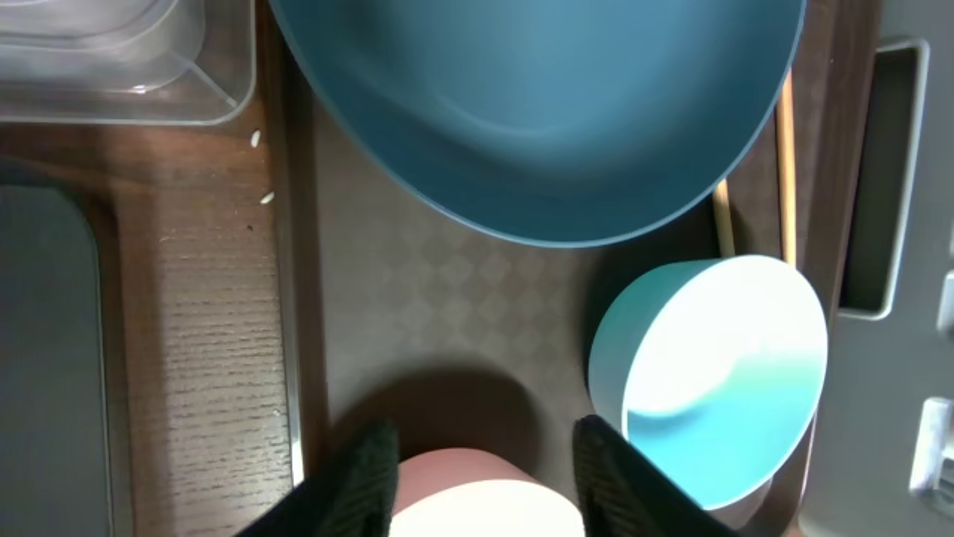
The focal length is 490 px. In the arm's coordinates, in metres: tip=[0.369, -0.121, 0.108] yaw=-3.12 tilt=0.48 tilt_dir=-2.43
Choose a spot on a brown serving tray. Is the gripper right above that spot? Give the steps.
Brown serving tray: pixel (441, 315)
Spot straight below the gripper: (375, 309)
Gap right in the image: about 0.028 m
Gap up in the image: about -0.005 m
Image right, in the arm's axes = (cos(yaw), sin(yaw)) = (cos(-3.12), sin(-3.12)) = (-1.000, -0.022)
Image up, in the arm's axes = (-sin(yaw), cos(yaw)) = (0.022, -1.000)
Move = gap right * image right + gap up * image up = 0.028 * (-1.000, -0.022) + (-0.005) * (0.022, -1.000) = (-0.028, 0.004) m
Goal = tip + move = (0.369, -0.121) + (-0.028, 0.004) = (0.341, -0.117) m
Distance to move = sqrt((-0.028)^2 + 0.004^2) = 0.028 m
Lined up (within 0.02 m)? 0.028 >= 0.02, so no
